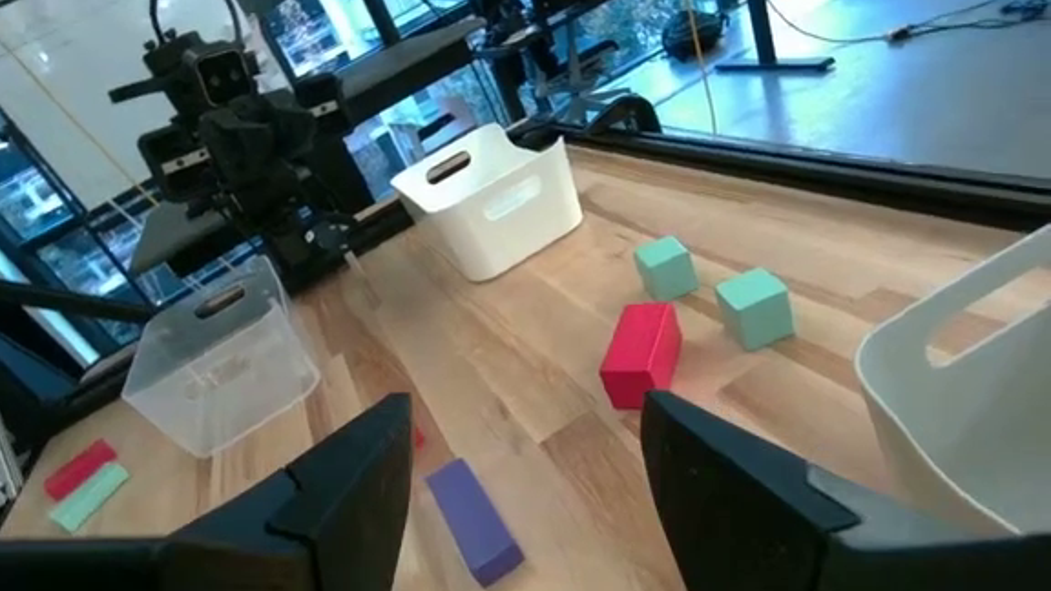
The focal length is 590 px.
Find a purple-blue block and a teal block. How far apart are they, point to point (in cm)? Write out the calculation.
Purple-blue block: pixel (489, 548), depth ≈ 27.9 cm
Teal block: pixel (752, 294), depth ≈ 32.2 cm
Gap across the image ≈ 18.9 cm
Depth gap = 32.2 - 27.9 = 4.3 cm
Straight-line distance = √(gap across the image² + depth gap²) = √(18.9² + 4.3²) = 19.4 cm
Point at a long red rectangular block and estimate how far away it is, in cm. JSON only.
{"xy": [72, 475], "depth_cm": 55.3}
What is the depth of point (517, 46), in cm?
241.9
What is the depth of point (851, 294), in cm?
33.5
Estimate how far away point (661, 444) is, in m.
0.10
